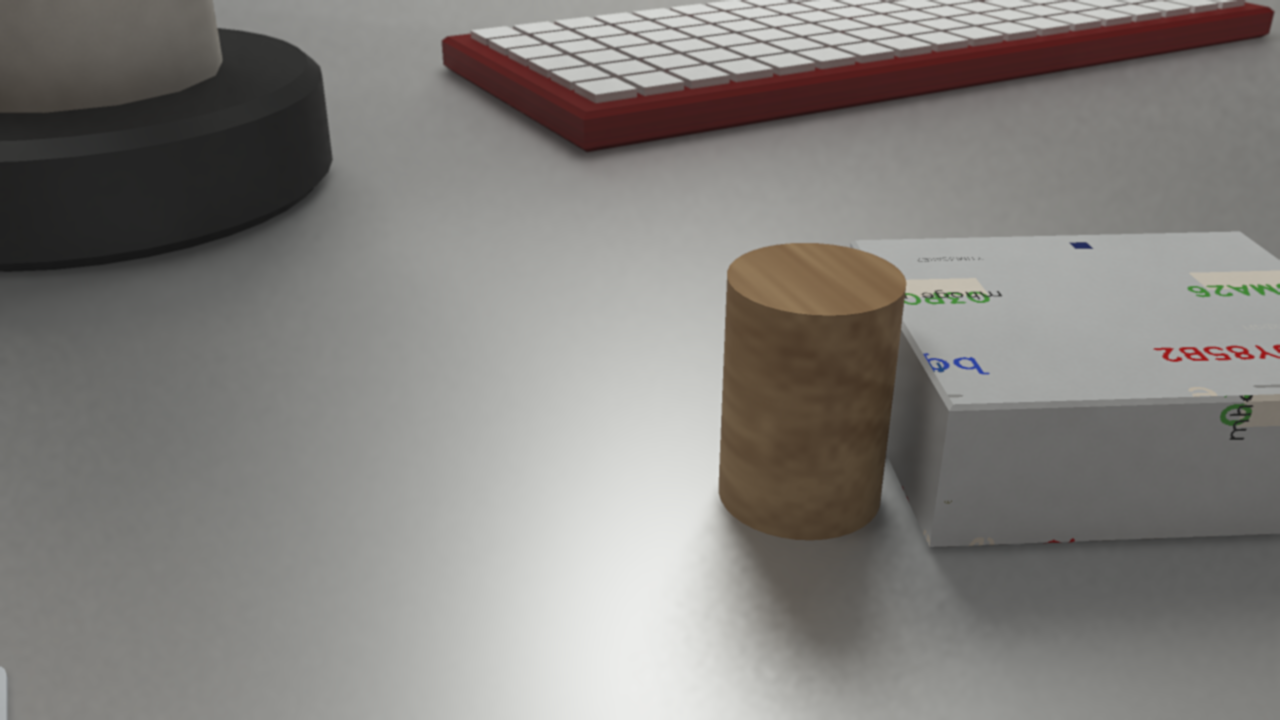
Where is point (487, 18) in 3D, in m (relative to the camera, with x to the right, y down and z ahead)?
(-0.075, -0.169, 0.584)

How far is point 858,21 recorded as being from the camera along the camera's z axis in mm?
503

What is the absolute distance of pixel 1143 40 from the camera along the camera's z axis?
1.671 feet

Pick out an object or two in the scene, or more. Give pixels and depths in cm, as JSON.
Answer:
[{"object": "keyboard", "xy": [809, 56], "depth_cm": 44.7}]

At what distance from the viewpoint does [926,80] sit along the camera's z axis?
45.7cm

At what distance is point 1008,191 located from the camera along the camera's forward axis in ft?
1.20

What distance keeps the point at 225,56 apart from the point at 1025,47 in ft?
1.01

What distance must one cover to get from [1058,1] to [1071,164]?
0.620 ft

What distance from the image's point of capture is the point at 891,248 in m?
0.25

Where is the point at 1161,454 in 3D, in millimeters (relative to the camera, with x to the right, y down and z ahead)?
(87, 16, 198)

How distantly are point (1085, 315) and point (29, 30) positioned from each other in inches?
10.51

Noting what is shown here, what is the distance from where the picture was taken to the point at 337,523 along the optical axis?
211 millimetres

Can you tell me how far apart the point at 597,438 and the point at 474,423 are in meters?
0.03

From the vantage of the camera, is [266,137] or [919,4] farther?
[919,4]

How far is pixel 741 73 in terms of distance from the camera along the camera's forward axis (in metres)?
0.42

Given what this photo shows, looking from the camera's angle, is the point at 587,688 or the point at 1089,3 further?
the point at 1089,3

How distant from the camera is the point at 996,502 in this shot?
201 millimetres

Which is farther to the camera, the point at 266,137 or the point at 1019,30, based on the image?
the point at 1019,30
